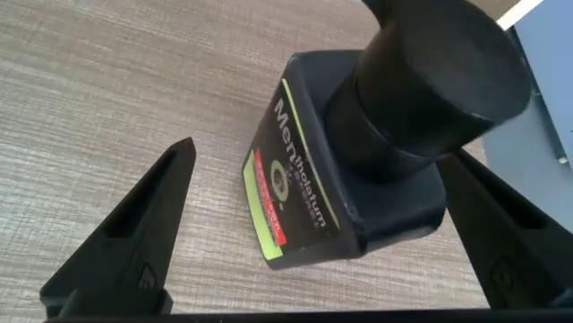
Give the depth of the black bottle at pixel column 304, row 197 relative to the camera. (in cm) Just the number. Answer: 8.8
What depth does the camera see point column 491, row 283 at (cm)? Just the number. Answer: 8.3
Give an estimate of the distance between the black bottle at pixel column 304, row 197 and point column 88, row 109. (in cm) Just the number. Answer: 13.7
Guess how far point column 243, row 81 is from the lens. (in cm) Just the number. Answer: 19.4
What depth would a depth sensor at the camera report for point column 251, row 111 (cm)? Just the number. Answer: 18.7
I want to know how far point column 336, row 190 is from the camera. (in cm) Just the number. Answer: 7.4
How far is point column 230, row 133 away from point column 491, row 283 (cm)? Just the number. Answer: 14.1
